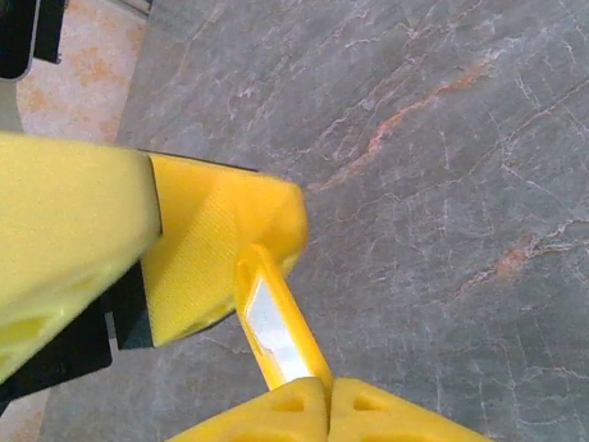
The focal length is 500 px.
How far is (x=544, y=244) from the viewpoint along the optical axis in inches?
7.81

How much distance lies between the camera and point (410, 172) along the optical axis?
26.3 centimetres

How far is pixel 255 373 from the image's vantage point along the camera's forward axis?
0.321m

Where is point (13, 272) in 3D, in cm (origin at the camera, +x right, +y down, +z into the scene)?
(-3.8, 0.7, 7.2)

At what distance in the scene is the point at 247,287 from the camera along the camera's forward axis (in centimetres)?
11.7

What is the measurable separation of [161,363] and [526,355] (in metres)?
0.304

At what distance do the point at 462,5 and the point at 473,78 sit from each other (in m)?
0.048

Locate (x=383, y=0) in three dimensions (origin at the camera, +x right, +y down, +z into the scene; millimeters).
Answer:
(57, -141, 315)

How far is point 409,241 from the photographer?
0.253 meters

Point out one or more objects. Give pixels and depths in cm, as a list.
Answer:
- key [274, 319]: 10.5 cm

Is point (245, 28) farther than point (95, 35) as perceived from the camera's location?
No

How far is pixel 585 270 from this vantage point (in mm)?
184

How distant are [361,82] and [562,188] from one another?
0.151 meters

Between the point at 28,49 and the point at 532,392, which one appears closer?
the point at 28,49

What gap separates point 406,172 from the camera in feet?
0.869

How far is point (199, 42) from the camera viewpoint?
52.0 cm

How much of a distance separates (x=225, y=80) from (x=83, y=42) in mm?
363
